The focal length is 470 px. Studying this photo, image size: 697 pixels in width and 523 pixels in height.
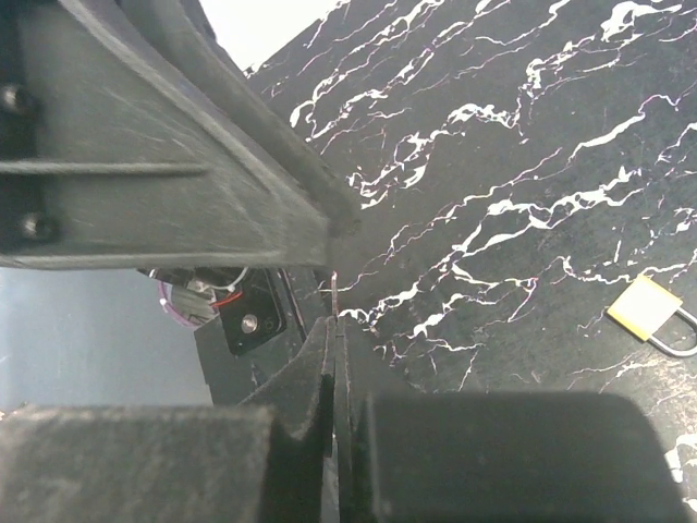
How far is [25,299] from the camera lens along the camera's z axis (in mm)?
712

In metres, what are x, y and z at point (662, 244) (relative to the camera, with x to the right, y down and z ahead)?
(0.227, -0.012, 0.340)

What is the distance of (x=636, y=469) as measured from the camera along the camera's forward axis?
31 mm

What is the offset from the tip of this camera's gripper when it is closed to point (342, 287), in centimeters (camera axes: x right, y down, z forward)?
(0.3, 0.6, 30.6)

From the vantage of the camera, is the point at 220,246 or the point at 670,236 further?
the point at 670,236

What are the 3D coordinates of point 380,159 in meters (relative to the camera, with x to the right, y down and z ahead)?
(0.032, -0.102, 0.478)

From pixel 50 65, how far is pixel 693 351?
14.79 inches

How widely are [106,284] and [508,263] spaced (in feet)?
1.696

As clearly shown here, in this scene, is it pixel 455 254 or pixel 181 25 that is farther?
pixel 455 254

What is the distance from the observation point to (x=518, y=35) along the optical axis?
44.6cm

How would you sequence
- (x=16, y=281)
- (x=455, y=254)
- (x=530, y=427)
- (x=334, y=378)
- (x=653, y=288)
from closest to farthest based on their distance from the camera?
(x=530, y=427) → (x=334, y=378) → (x=653, y=288) → (x=455, y=254) → (x=16, y=281)

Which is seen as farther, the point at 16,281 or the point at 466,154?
the point at 16,281

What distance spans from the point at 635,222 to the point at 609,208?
0.021 meters

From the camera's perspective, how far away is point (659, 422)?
310 mm

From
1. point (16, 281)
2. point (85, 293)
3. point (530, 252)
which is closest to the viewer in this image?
point (530, 252)

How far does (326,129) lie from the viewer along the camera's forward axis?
1.724 feet

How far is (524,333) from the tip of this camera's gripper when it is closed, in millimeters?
264

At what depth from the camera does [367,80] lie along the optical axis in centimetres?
51.8

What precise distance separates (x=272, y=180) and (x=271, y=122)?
0.035m

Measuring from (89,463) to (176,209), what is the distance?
0.094 meters

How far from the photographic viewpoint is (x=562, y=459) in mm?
32

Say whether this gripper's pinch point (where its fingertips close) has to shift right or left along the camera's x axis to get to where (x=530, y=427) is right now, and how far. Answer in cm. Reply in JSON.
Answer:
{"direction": "right", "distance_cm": 2.2}

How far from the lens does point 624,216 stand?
357 millimetres

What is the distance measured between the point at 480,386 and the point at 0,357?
71.1 cm

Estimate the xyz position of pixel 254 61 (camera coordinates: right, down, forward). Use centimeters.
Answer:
(-12.5, -26.4, 62.3)

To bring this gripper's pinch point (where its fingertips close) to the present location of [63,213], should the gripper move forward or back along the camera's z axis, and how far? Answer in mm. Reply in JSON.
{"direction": "back", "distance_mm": 28}

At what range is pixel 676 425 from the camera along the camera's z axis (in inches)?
12.03
